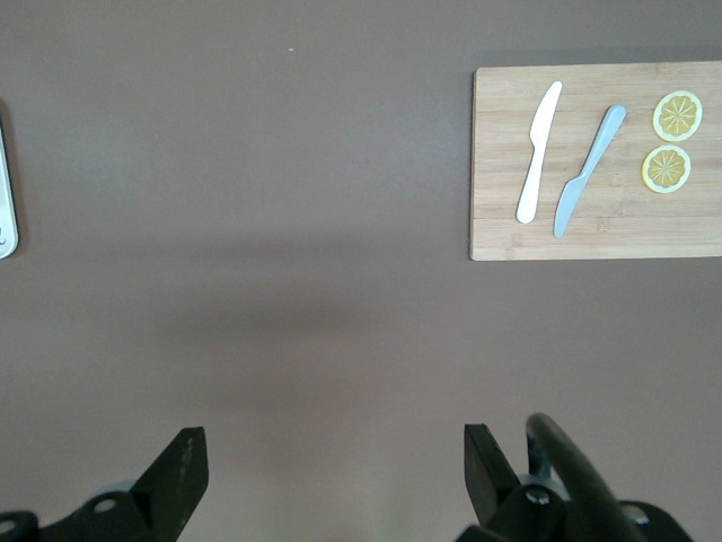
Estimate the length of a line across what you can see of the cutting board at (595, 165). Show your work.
Actual span ≈ 23.7 cm
Edges: (594, 64), (597, 258)
Span in pixels = √((597 - 594)² + (258 - 64)²) = 194 px
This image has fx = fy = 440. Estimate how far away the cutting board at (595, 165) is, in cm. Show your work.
Distance from the camera = focal length × actual span / span in pixels = 440 × 23.7 / 194 = 53.8 cm
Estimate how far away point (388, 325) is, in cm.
59.9
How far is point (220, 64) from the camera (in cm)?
54.3
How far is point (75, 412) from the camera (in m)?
0.637
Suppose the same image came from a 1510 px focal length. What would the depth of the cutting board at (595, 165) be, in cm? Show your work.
Distance from the camera = focal length × actual span / span in pixels = 1510 × 23.7 / 194 = 184.5 cm
